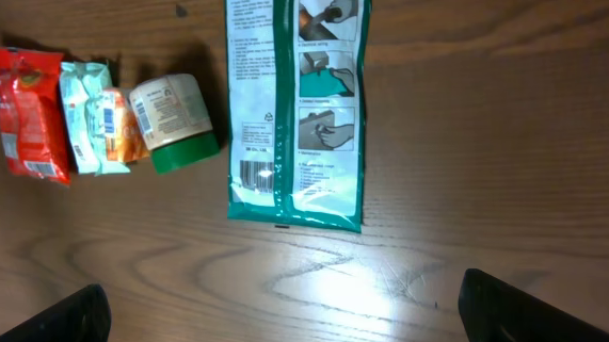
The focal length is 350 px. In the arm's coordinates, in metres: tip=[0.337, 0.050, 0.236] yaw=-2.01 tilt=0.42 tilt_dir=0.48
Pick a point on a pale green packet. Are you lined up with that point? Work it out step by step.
Pale green packet: pixel (84, 76)
Spot straight below the gripper: (363, 173)
Gap right in the image ~ -0.304 m
Gap up in the image ~ 0.096 m
Image right, in the arm's axes = (cos(yaw), sin(yaw)) = (cos(-2.01), sin(-2.01)) = (-0.425, -0.905)
Image up, in the arm's axes = (-sin(yaw), cos(yaw)) = (0.905, -0.425)
Move = gap right * image right + gap up * image up = -0.304 * (-0.425, -0.905) + 0.096 * (0.905, -0.425) = (0.216, 0.234) m
New position = tip + move = (0.337, 0.050) + (0.216, 0.234) = (0.553, 0.284) m
Length of the move = sqrt(0.216**2 + 0.234**2) = 0.318 m
Lined up (within 0.02 m)? 0.318 >= 0.02, so no
